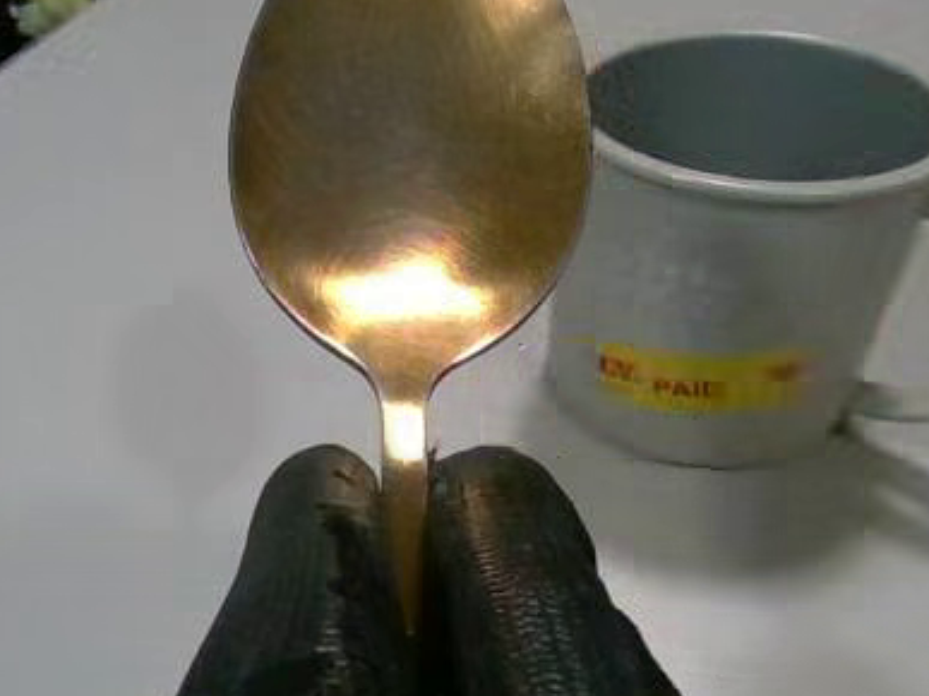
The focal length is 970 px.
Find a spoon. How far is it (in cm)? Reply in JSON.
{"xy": [409, 121], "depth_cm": 11.9}
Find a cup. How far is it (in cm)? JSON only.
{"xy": [776, 214], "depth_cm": 18.5}
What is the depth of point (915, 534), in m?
0.216
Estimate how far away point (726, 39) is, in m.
0.225
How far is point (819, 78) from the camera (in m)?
0.215
